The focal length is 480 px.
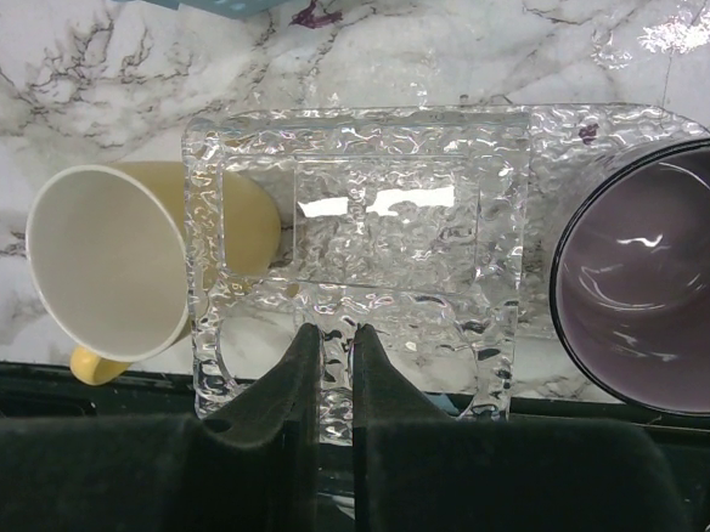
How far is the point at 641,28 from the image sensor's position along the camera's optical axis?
205mm

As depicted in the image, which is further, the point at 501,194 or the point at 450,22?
the point at 450,22

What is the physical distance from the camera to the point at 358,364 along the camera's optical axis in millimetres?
109

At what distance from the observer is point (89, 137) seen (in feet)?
0.998

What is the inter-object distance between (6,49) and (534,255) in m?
0.346

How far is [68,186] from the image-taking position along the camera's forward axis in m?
0.189

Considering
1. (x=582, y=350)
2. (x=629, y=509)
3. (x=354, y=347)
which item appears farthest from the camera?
(x=582, y=350)

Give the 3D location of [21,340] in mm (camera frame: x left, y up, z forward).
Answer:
(261, -58, 371)

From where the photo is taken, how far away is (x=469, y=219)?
13.2cm

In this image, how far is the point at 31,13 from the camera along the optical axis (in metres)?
0.294

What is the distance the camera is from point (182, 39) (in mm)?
269

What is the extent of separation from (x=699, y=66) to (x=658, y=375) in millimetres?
136

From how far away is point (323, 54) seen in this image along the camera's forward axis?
24.8cm

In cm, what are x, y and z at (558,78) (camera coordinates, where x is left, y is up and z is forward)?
(-9.4, 8.7, 21.9)

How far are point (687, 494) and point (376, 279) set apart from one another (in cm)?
23.3

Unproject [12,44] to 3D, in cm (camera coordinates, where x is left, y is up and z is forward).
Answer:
(21.6, 14.0, 30.4)

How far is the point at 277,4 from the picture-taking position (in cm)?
24.7

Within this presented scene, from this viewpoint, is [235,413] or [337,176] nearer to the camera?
[235,413]

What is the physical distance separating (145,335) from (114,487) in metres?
0.195

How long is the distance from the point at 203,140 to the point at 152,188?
47 mm

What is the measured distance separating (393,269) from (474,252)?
0.079 ft

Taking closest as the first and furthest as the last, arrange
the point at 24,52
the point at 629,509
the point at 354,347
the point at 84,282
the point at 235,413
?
the point at 629,509
the point at 235,413
the point at 354,347
the point at 84,282
the point at 24,52

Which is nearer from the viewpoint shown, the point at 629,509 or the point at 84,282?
the point at 629,509
